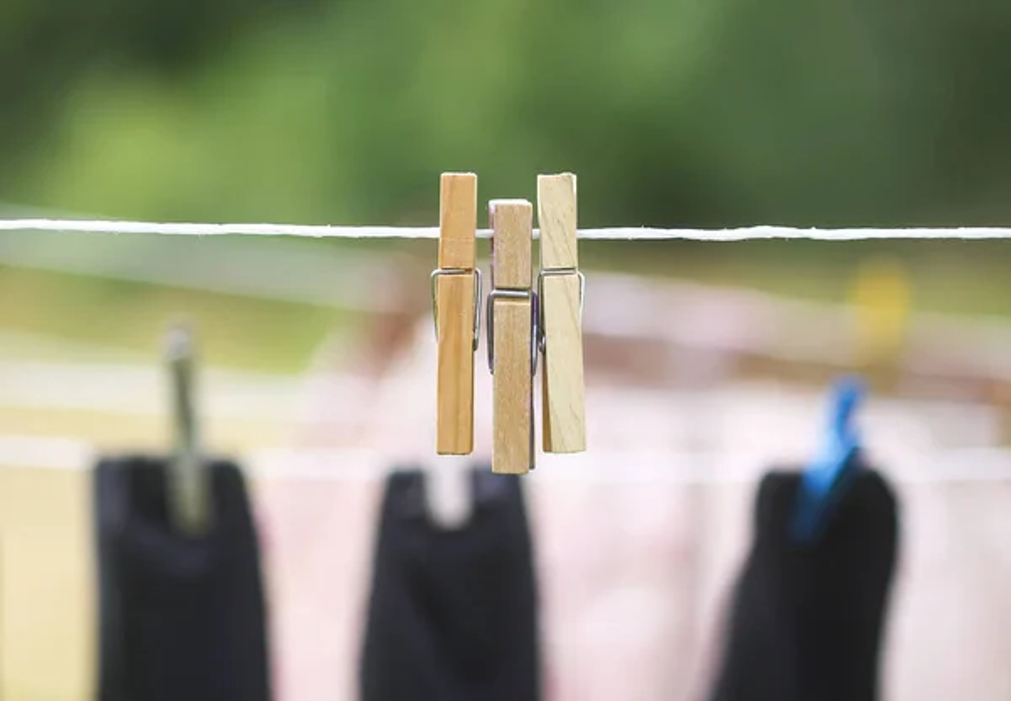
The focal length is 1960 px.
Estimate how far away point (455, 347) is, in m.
0.560
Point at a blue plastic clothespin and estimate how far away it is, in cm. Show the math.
Position in the image: (829, 460)
Opposite edges: (802, 541), (856, 378)
Span in the image = √((856 − 802)² + (541 − 378)²) = 172 px
Physical span ≈ 5.5 cm
Depth = focal length × physical span / span in the image = 1960 × 5.5 / 172 = 62.7 cm
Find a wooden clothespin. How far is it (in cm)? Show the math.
Position in the image: (561, 315)
Opposite edges: (555, 177), (565, 450)
Span in the image = √((565 − 555)² + (450 − 177)²) = 273 px
Physical span ≈ 7.8 cm
Depth = focal length × physical span / span in the image = 1960 × 7.8 / 273 = 56.0 cm
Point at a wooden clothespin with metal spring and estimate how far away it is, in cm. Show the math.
Position in the image: (455, 312)
Opposite edges: (455, 454), (459, 174)
Span in the image = √((459 − 455)² + (454 − 174)²) = 280 px
Physical span ≈ 8.0 cm
Depth = focal length × physical span / span in the image = 1960 × 8.0 / 280 = 56.0 cm
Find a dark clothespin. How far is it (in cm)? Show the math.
Position in the image: (186, 437)
Opposite edges: (177, 322), (192, 535)
Span in the image = √((192 − 177)² + (535 − 322)²) = 214 px
Physical span ≈ 6.8 cm
Depth = focal length × physical span / span in the image = 1960 × 6.8 / 214 = 62.3 cm
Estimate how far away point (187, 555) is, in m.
0.640
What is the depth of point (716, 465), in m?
0.844
